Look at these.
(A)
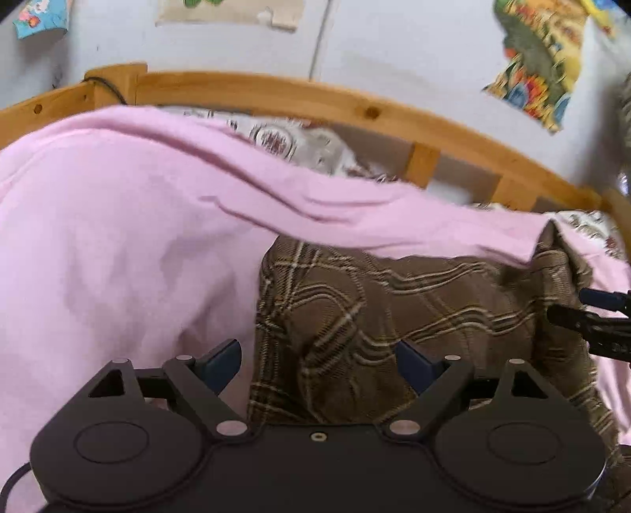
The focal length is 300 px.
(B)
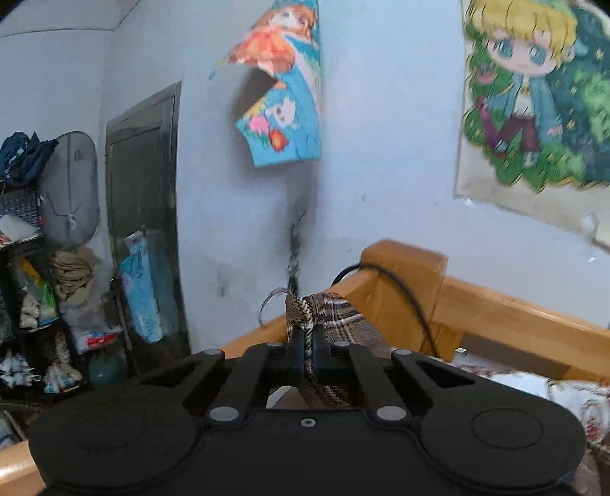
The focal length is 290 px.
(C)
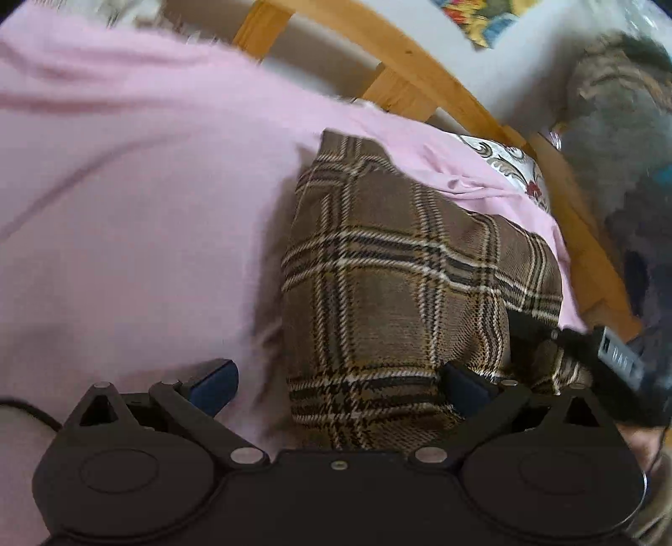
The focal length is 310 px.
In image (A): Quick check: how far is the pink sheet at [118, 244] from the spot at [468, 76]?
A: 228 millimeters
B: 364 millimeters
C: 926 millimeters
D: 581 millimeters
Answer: D: 581 millimeters
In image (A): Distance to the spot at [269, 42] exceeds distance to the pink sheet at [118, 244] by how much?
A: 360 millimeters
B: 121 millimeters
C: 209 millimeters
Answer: C: 209 millimeters
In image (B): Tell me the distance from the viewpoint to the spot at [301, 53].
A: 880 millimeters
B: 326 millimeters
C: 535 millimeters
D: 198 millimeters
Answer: B: 326 millimeters
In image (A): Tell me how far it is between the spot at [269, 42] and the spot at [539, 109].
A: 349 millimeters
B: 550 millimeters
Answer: B: 550 millimeters
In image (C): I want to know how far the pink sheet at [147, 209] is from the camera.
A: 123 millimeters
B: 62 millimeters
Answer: A: 123 millimeters
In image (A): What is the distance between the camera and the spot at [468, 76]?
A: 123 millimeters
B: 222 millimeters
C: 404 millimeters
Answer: C: 404 millimeters
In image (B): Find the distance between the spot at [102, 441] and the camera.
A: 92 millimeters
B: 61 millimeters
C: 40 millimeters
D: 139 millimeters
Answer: C: 40 millimeters
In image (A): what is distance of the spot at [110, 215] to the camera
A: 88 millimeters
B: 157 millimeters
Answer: B: 157 millimeters
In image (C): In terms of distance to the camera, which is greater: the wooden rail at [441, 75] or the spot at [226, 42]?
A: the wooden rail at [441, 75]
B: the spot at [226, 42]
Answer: A: the wooden rail at [441, 75]
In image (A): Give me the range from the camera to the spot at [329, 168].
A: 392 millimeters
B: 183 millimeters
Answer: A: 392 millimeters
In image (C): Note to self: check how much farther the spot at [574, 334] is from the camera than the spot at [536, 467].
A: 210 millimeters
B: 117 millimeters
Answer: B: 117 millimeters
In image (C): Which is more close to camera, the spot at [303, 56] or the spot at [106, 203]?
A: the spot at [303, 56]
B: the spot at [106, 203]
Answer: B: the spot at [106, 203]
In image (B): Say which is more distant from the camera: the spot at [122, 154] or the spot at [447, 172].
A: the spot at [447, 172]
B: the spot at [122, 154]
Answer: B: the spot at [122, 154]
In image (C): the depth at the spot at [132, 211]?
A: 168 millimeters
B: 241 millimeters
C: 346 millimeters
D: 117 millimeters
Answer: D: 117 millimeters
